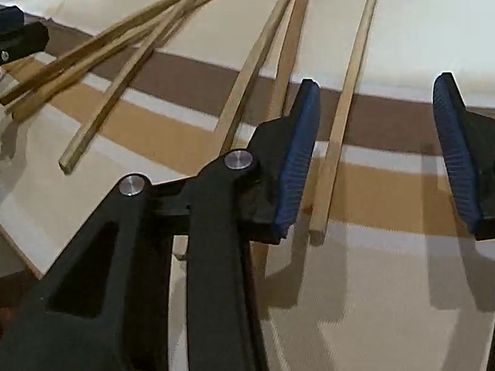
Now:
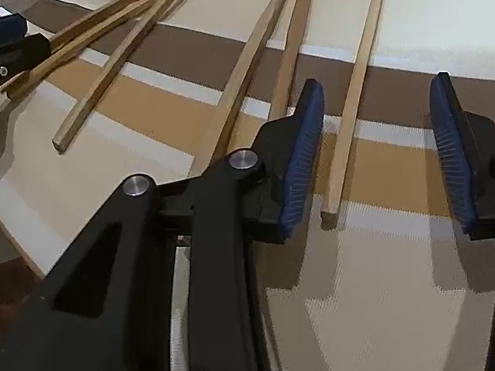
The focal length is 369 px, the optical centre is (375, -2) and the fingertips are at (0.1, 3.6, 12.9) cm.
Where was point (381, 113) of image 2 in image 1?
[368, 139]
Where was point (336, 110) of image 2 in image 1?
[324, 135]
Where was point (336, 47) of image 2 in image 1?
[324, 76]
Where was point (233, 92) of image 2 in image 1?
[230, 116]
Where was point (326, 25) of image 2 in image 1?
[315, 54]
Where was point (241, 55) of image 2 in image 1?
[235, 82]
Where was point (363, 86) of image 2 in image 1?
[349, 111]
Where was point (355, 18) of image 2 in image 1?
[343, 46]
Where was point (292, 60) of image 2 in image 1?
[283, 89]
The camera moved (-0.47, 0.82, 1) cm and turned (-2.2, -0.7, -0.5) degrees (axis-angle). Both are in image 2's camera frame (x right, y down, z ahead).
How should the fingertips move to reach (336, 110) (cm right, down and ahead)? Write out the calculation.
In image 1: (324, 135)
Lens distortion: small
With the camera's turn undone = (324, 135) rotated by (2.2, 0.7, 0.5) degrees = (328, 118)
Shift in x = 328 - 336 = -8 px, too small to triangulate
Estimated depth ≈ 13.8 cm
Right of the camera ≈ -1.5 cm
Down from the camera ≈ 4.4 cm
From the fingertips = (right, down, depth) - fingertips = (-1.5, 4.4, 13.8) - (0.1, 3.6, 12.9) = (-1.6, 0.8, 0.9) cm
Between the fingers? maybe
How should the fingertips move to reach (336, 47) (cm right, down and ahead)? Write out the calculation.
In image 1: (324, 76)
Lens distortion: too large to triangulate
Estimated depth ≈ 16.9 cm
Right of the camera = (x - centre x) * depth / focal length = (336 - 375) * 16.9 / 369 = -1.8 cm
Down from the camera = (y - centre y) * depth / focal length = (47 - (-2)) * 16.9 / 369 = 2.2 cm
From the fingertips = (right, down, depth) - fingertips = (-1.8, 2.2, 16.9) - (0.1, 3.6, 12.9) = (-1.9, -1.4, 4.0) cm
Between the fingers? no
